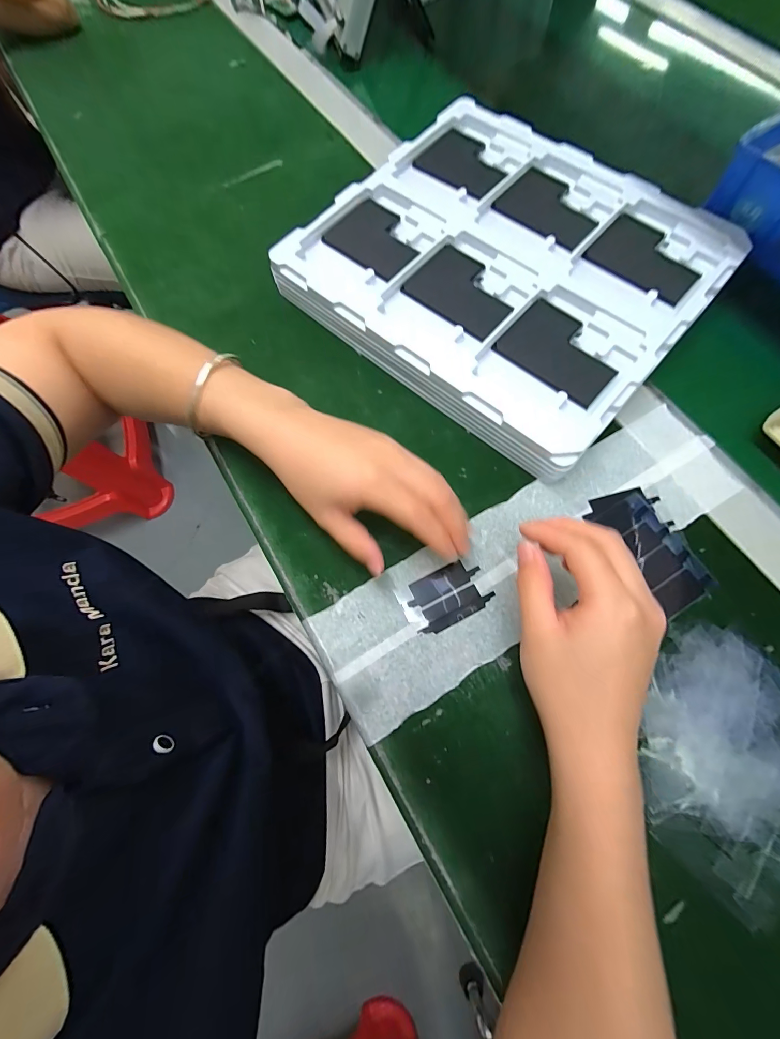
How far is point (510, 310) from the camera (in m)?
0.319
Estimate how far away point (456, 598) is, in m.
0.268
